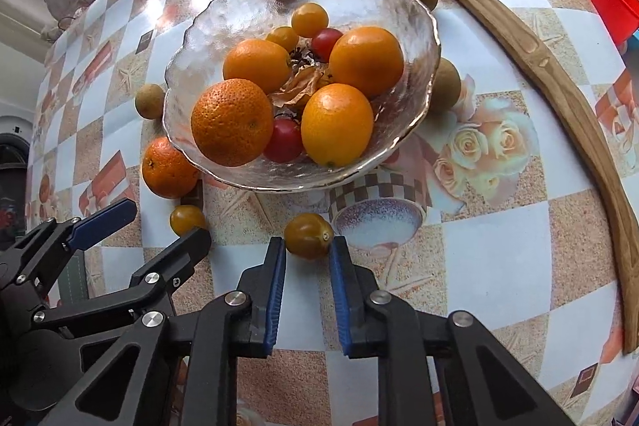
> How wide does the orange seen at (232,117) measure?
approx. 0.034 m
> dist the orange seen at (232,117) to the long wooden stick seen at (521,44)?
approx. 0.160 m
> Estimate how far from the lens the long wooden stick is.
approx. 0.106 m
